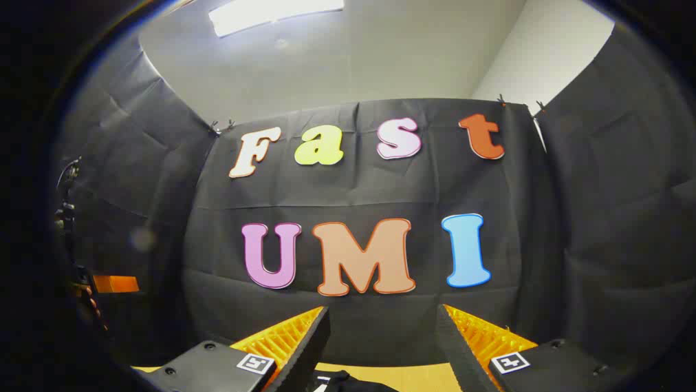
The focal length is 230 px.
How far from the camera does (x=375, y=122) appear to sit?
3.511 feet

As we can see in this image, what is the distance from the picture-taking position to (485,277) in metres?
0.654

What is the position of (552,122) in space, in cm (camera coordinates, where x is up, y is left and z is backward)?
(52.8, -107.8, -80.3)

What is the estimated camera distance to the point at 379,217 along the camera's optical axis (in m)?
0.842

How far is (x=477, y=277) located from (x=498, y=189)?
1.372 ft

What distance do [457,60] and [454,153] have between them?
137.8cm

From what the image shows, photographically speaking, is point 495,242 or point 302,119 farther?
point 302,119

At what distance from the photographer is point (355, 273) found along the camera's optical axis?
2.507 ft

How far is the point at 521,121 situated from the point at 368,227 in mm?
1048

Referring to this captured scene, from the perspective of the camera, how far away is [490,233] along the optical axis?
0.721 m

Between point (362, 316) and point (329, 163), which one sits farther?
point (329, 163)

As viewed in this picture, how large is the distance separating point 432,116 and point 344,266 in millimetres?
894

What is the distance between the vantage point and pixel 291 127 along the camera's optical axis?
1.143 m

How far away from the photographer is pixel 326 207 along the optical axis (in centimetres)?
90.0

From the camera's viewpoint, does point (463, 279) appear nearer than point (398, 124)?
Yes

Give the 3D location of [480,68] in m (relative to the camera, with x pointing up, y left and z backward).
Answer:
(1.382, -1.111, -1.498)

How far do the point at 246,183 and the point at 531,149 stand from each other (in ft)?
4.576

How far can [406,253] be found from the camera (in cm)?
76.1

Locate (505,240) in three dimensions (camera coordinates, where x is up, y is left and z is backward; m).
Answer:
(-0.174, -0.595, -0.693)

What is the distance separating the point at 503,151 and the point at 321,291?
1056 mm

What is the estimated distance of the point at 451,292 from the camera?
0.663 meters
